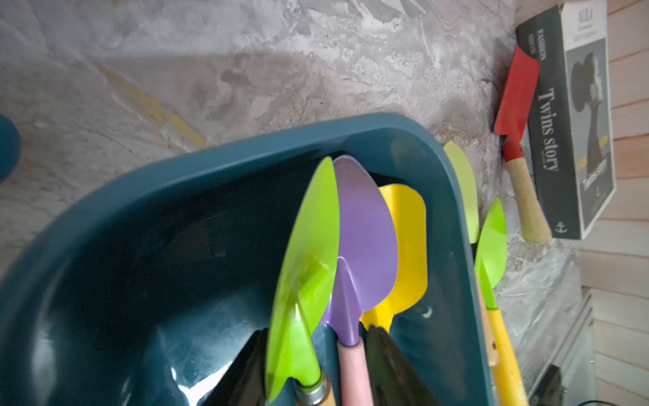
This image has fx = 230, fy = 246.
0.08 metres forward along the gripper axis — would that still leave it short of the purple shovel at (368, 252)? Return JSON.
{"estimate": false}
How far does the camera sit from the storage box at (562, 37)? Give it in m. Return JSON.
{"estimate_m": 0.255}
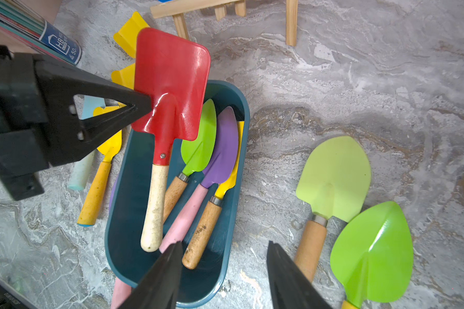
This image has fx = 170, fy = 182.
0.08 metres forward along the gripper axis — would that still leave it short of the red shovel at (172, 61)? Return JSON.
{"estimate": true}
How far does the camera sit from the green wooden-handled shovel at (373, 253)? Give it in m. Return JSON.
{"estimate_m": 0.196}
